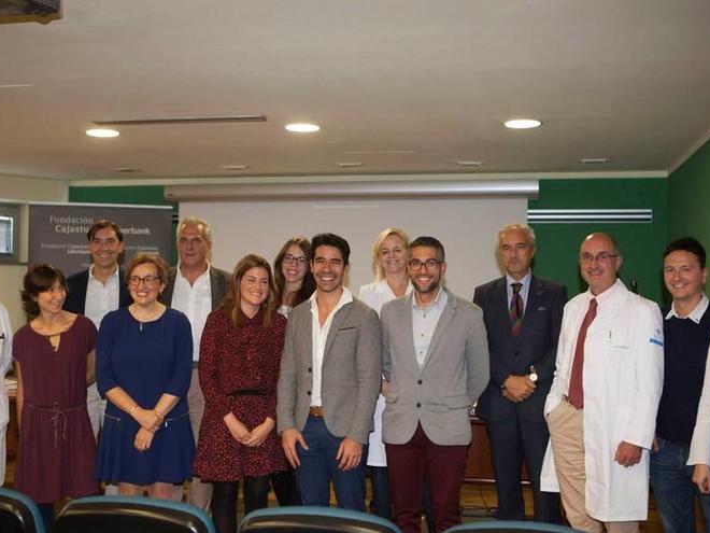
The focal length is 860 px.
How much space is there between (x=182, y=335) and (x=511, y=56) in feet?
6.14

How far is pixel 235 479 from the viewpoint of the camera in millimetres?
3552

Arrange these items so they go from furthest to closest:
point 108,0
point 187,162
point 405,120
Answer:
point 187,162 → point 405,120 → point 108,0

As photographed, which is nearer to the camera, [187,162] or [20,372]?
[20,372]

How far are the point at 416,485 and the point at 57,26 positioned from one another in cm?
234

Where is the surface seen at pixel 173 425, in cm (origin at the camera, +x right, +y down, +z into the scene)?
(-78, 68, 366)

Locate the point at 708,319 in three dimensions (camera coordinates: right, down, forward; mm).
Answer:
(1399, 209, 3421)

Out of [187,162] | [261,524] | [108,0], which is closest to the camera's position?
[261,524]

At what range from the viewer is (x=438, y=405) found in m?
3.54

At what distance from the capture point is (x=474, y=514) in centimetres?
559

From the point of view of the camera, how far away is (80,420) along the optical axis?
12.4 ft

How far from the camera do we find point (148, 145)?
610 centimetres

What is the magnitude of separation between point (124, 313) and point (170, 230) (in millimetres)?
4208

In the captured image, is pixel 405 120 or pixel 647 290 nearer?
pixel 405 120

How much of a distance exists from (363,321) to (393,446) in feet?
1.76

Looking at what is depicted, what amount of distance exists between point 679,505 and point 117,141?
4.28 metres

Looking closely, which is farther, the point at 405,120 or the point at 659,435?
the point at 405,120

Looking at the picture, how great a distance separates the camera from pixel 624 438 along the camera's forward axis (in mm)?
3414

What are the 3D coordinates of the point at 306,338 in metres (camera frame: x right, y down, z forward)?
(-0.21, 0.30, 3.58)

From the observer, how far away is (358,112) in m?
4.92

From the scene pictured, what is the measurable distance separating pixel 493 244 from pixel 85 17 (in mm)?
4927

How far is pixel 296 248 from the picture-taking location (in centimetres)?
402

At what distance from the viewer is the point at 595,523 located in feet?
12.0
